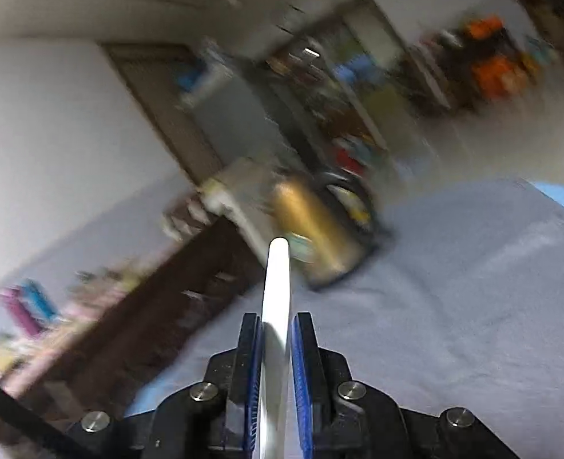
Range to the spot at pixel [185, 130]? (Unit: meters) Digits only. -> 3.07
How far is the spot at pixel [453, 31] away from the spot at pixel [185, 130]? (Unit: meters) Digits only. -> 2.98
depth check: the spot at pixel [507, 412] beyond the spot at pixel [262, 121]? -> No
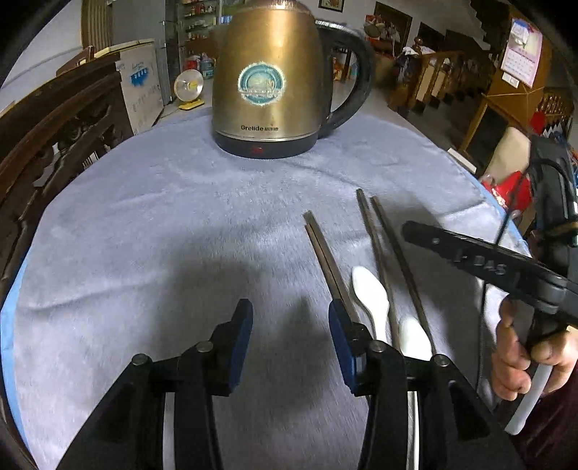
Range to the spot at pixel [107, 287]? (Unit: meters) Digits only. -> 0.15
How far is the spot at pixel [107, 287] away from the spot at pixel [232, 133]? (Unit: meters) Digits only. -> 0.23
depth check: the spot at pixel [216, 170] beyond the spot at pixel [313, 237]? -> Yes
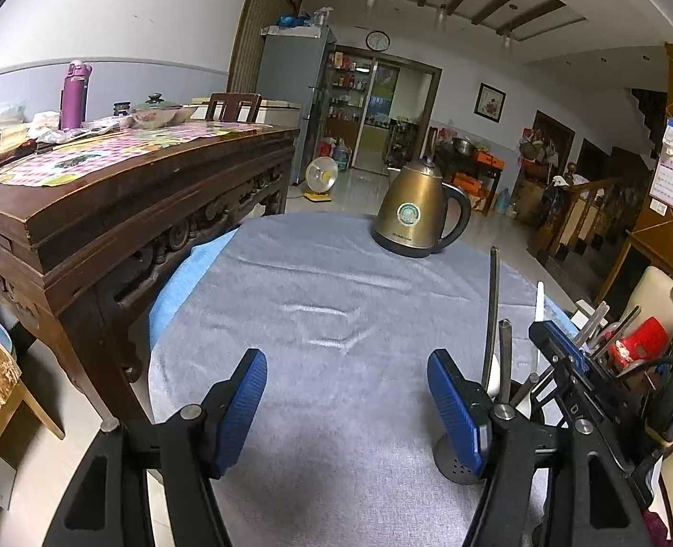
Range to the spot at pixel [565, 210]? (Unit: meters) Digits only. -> 2.45
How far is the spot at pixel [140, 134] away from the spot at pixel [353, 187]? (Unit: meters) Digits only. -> 3.16
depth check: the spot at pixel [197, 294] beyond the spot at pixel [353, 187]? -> No
